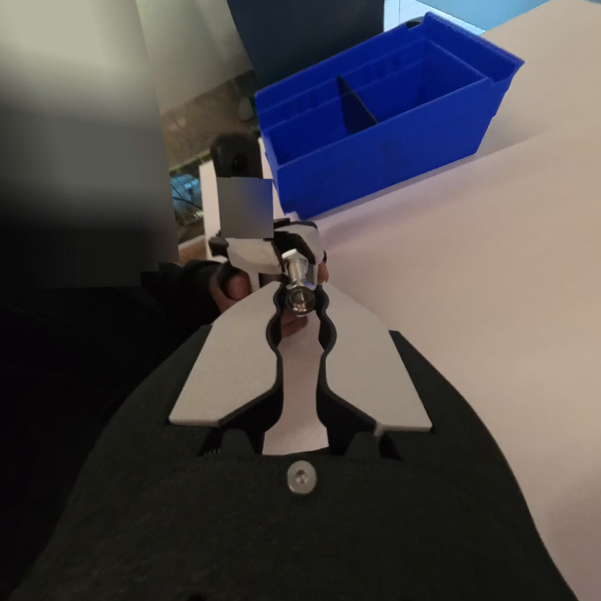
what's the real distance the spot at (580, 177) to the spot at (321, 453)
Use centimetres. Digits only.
42
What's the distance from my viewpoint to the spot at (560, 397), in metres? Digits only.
0.21
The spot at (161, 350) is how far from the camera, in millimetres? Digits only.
294
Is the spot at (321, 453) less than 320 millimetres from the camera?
Yes.
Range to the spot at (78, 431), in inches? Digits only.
8
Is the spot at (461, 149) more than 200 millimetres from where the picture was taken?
Yes.
